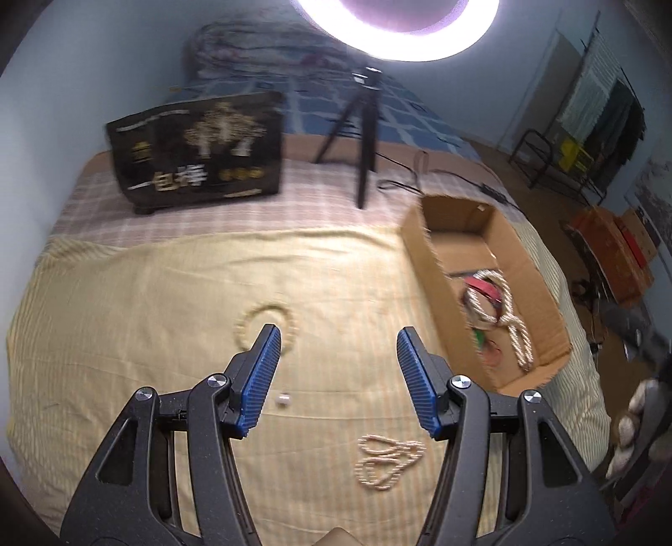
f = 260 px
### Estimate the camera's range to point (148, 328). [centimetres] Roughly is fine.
About 21 centimetres.

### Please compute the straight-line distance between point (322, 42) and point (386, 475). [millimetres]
About 1170 millimetres.

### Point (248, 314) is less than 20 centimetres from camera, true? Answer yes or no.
No.

